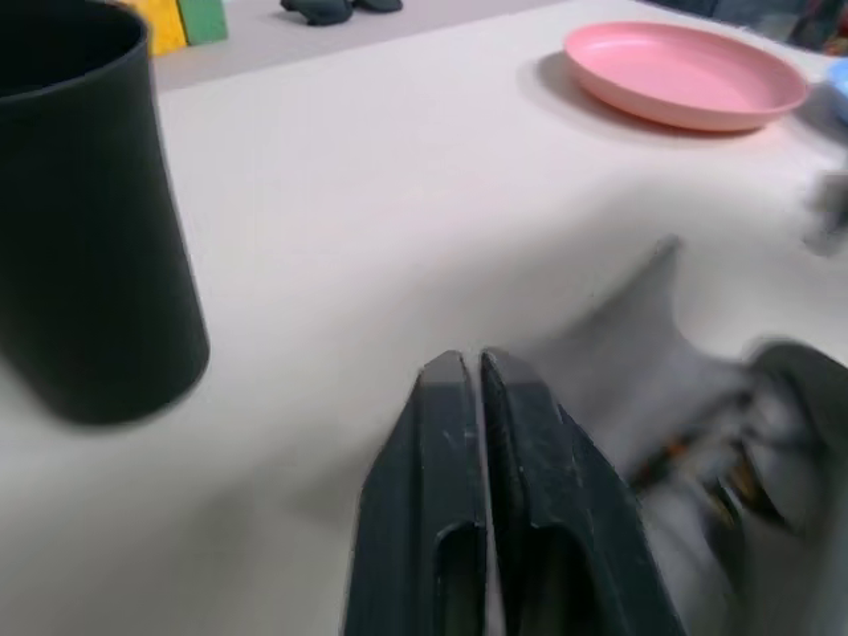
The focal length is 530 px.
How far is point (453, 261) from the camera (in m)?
0.254
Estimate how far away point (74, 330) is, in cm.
15.1
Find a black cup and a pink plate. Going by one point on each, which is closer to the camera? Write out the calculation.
Black cup: at (101, 321), depth ≈ 15.2 cm
Pink plate: at (676, 76), depth ≈ 45.6 cm
Compare the depths: 15.2 < 45.6
Closer to the camera: black cup
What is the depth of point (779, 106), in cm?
39.8
